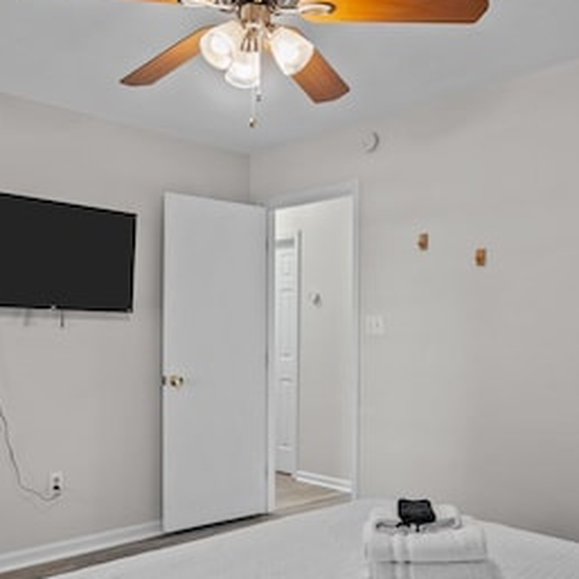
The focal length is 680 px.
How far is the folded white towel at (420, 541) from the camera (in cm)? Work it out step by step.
Edge pixels: (364, 542), (486, 540)
Physical size ~ 31.6 cm
Size in pixels = sqrt((486 - 364)**2 + (542 - 540)**2) = 122 px
Distance from the camera = focal length * physical size / size in pixels = 680 * 31.6 / 122 = 176.1 cm
